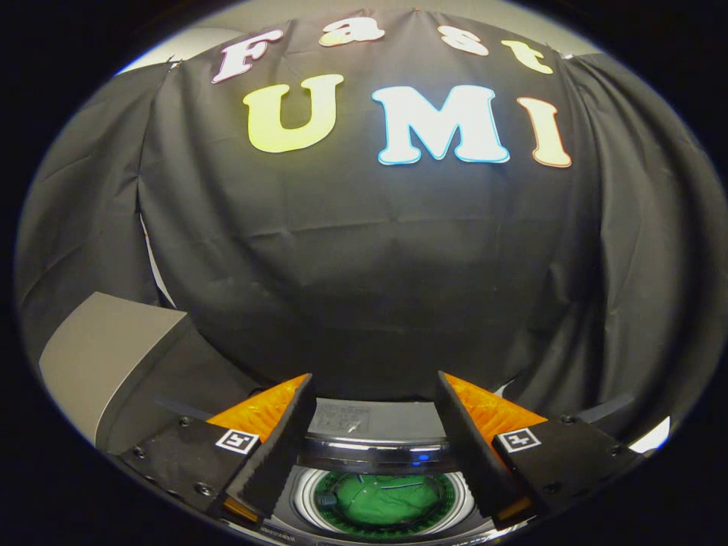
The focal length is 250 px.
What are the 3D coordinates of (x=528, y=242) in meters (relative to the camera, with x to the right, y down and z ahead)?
(0.511, -0.118, 0.653)

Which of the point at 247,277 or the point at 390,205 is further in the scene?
the point at 247,277

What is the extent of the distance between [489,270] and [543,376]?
608mm

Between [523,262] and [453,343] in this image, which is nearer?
[523,262]

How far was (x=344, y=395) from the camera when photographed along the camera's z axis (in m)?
0.942

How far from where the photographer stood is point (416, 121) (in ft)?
1.810

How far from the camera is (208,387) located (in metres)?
0.225

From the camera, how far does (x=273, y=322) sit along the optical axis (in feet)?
2.731

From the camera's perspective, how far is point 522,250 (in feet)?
2.183

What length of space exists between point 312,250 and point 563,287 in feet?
3.041

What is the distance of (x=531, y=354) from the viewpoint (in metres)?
0.851

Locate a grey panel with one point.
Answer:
[100, 356]

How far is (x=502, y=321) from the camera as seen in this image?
777 millimetres

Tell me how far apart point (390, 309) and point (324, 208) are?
1.321 feet

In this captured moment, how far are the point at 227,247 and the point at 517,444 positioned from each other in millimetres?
866

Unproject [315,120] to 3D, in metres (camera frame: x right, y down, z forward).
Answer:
(-0.151, -0.514, 0.587)

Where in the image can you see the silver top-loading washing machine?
(373,425)

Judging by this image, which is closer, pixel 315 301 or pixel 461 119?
pixel 461 119

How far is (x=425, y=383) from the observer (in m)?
0.890
